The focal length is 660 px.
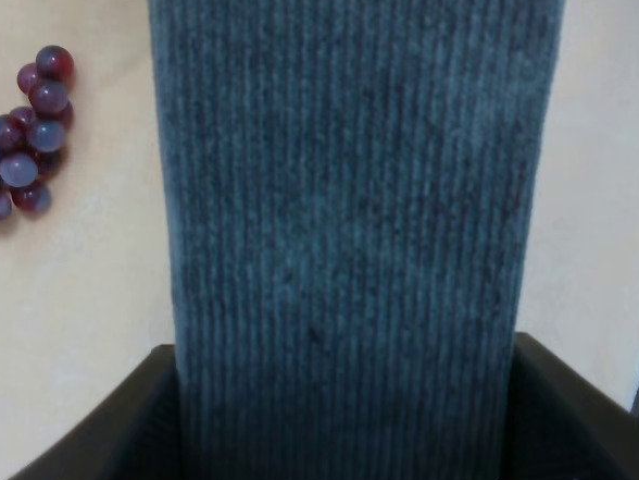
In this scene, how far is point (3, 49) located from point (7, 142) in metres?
0.07

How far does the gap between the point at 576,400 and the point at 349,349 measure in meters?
0.03

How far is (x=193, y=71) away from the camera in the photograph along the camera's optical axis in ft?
0.30

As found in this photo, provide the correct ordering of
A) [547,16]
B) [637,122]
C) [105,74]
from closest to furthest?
1. [547,16]
2. [637,122]
3. [105,74]

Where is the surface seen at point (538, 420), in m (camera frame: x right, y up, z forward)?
(0.031, -0.026, 0.096)

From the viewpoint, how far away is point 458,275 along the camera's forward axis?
98mm

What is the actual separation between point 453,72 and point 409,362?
0.04m

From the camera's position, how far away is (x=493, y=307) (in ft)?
0.33

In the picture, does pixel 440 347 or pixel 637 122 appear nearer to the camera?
pixel 440 347

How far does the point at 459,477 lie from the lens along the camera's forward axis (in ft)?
0.36

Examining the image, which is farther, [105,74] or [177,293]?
[105,74]

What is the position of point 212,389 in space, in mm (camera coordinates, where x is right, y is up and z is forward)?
(-17, -24, 106)

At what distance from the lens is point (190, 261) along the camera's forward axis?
100 millimetres

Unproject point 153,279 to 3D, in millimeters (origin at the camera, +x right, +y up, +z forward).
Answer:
(-95, -22, 381)

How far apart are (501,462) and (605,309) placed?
25.1cm

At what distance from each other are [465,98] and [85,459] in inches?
2.65

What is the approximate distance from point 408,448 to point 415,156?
1.89 inches

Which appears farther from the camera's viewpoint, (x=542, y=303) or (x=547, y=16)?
(x=542, y=303)

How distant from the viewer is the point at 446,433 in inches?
4.20

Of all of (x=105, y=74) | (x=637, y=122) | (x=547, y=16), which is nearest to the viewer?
(x=547, y=16)

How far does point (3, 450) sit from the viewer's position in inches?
16.52

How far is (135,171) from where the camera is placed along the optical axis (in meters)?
0.37

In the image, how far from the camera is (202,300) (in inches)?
3.99
